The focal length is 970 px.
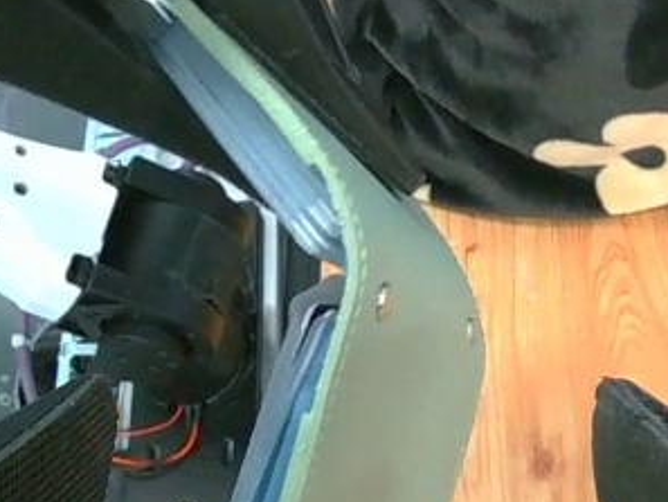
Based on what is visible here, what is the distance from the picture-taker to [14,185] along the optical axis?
0.407m

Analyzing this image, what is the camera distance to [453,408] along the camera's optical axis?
196mm

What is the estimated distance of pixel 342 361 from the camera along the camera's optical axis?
6.03 inches

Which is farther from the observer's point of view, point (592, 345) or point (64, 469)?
point (592, 345)

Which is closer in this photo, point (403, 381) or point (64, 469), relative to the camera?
point (64, 469)

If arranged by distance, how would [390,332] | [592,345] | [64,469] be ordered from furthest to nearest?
[592,345] > [390,332] > [64,469]

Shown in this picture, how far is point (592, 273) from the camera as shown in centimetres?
53.1

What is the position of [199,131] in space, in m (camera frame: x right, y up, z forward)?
(-0.026, 0.023, 0.190)

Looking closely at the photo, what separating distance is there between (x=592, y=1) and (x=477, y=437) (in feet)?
0.735

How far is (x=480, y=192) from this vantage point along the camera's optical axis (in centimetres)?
54.5

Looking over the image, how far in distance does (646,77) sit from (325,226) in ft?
1.022

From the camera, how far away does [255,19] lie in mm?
177

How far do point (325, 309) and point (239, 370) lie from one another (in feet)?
1.158

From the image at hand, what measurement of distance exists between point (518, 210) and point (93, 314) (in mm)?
248

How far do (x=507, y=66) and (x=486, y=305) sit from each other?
13.6 cm

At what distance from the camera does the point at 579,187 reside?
1.745 ft

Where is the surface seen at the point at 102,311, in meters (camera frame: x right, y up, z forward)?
(-0.096, -0.026, 0.410)

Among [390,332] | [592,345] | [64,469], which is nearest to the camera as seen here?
[64,469]

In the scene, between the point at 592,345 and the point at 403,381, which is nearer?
the point at 403,381

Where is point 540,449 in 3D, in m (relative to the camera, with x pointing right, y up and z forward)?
(0.106, -0.101, 0.487)

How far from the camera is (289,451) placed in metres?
0.159

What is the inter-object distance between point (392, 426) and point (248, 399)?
354 millimetres

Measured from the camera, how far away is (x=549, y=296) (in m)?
0.528
